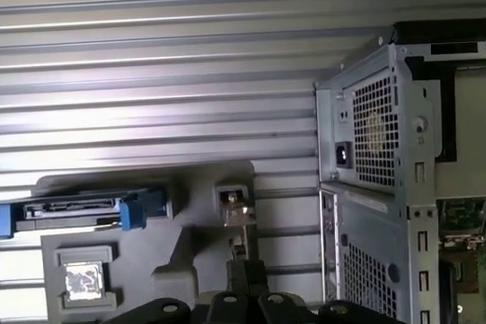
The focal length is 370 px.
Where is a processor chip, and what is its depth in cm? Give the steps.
Location: (85, 283)
Endpoints: (83, 262), (86, 299)
Apparent size = sqrt((86 - 83)^2 + (299 - 262)^2) = 37 px
True size ≈ 3.7 cm
Distance from the camera = focal length * true size / apparent size = 370 * 3.7 / 37 = 37.0 cm
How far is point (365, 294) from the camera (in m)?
0.264
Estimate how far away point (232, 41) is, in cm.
36.9
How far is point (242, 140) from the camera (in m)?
0.372
